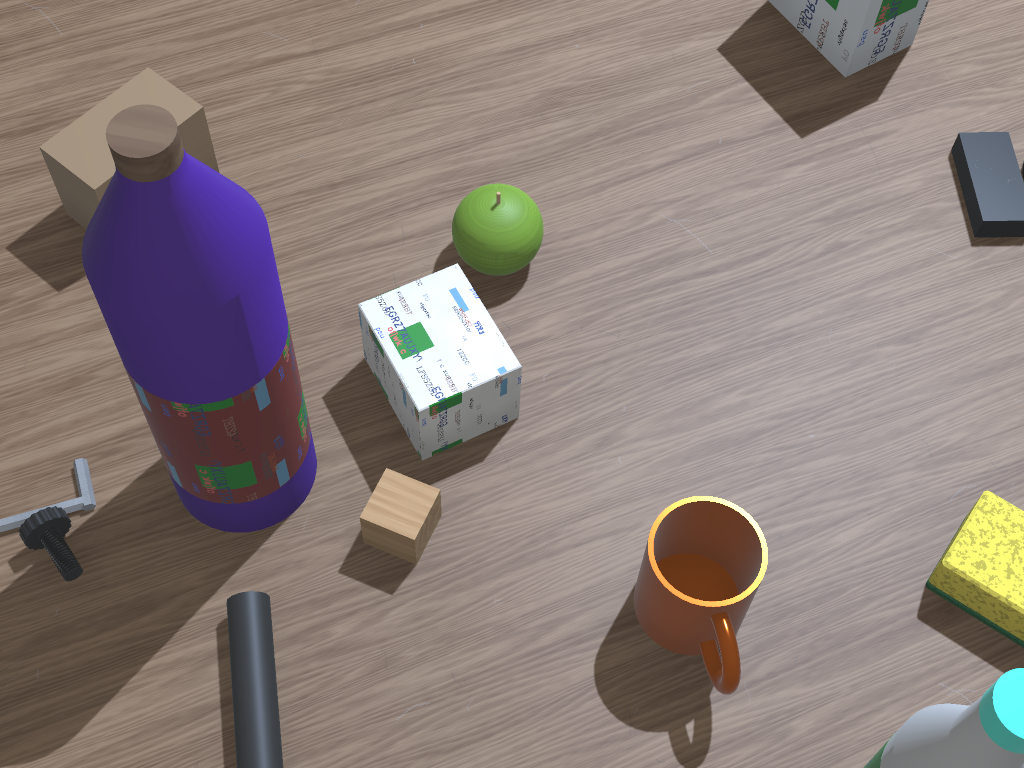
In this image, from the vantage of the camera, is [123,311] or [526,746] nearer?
[123,311]

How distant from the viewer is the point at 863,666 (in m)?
0.786

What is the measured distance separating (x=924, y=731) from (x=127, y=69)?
73.5cm

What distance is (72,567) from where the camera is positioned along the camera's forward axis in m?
0.784

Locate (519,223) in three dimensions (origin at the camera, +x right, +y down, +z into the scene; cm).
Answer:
(0.5, -10.5, 88.1)

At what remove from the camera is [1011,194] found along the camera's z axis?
3.106ft

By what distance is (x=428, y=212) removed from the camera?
94.9 centimetres

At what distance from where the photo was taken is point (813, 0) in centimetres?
101.5

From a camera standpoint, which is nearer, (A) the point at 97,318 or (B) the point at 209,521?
(B) the point at 209,521

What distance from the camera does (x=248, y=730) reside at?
732mm

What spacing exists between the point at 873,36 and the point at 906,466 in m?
0.342

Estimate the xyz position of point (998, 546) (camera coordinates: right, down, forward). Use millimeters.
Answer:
(283, 95, 787)

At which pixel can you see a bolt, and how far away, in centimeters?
(51, 538), 79.3 centimeters

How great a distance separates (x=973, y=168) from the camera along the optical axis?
958mm

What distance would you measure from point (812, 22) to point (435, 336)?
423 millimetres

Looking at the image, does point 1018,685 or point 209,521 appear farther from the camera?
point 209,521

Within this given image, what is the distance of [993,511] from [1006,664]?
8.9cm

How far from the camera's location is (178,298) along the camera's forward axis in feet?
2.019
